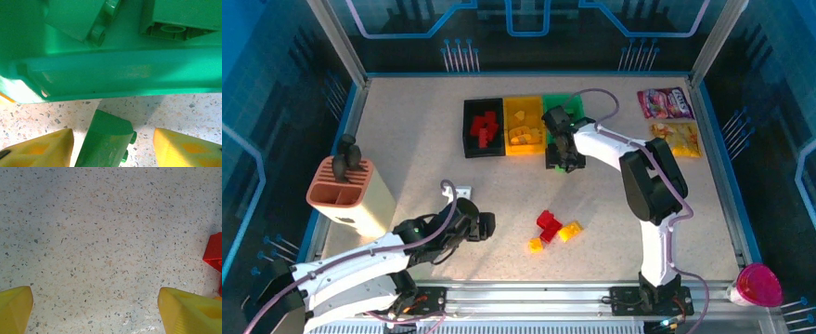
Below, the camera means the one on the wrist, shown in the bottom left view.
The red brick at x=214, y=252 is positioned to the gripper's right.
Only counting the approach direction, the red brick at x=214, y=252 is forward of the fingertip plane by 92 mm.
